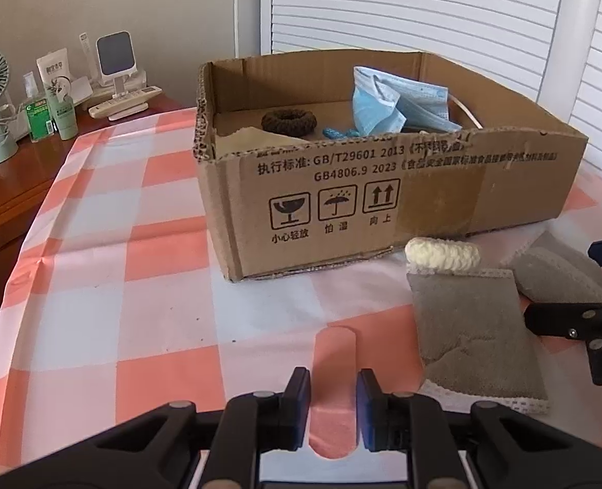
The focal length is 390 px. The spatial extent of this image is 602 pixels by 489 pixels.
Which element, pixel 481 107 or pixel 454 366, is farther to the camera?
pixel 481 107

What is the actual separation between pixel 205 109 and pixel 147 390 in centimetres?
16.9

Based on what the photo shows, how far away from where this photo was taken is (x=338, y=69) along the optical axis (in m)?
0.38

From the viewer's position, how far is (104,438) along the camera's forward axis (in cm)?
6.8

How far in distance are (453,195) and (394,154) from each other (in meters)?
0.05

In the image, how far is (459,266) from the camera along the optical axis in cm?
18.5

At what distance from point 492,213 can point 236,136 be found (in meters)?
0.20

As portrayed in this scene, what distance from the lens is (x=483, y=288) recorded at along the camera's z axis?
181mm

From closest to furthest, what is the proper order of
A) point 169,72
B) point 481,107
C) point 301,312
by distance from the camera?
1. point 301,312
2. point 481,107
3. point 169,72

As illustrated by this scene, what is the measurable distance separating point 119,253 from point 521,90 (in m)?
0.53

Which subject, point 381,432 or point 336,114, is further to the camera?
point 336,114

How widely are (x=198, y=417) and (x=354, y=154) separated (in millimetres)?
129

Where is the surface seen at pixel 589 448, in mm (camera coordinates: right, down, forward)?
(57, 40, 52)

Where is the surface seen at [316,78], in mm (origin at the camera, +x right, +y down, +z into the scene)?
(13, -175, 377)

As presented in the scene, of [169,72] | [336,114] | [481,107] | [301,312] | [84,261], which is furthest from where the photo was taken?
[169,72]

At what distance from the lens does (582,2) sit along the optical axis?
290 millimetres

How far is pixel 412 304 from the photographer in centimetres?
19.3

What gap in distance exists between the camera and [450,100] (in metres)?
0.35

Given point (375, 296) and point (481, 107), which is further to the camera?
point (481, 107)

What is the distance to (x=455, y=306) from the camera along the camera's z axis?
0.562 feet

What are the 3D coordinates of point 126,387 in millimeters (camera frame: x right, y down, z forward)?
(-84, 65, 158)

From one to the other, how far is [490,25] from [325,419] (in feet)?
1.84

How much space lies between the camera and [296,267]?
208 millimetres
